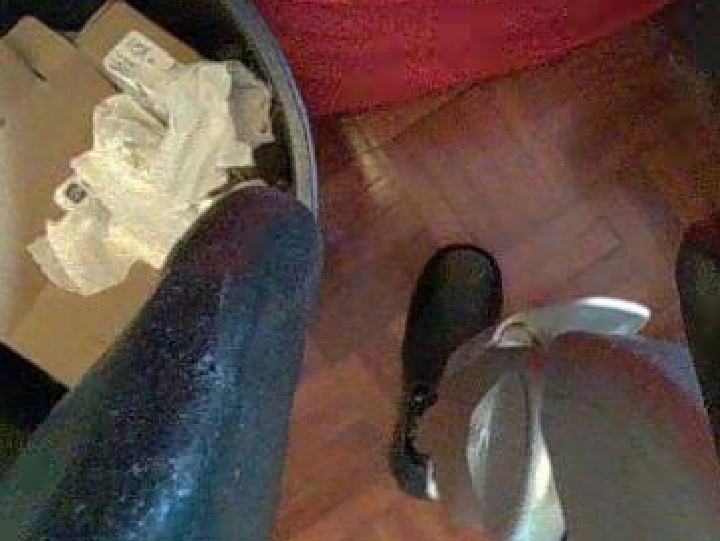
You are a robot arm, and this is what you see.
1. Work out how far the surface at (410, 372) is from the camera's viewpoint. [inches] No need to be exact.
25 inches
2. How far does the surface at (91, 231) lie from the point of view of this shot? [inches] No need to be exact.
20 inches
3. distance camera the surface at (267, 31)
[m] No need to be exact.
0.37 metres
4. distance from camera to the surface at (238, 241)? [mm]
87 millimetres
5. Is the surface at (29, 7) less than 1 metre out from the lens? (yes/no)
yes
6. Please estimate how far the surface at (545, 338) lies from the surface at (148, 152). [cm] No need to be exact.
29 centimetres
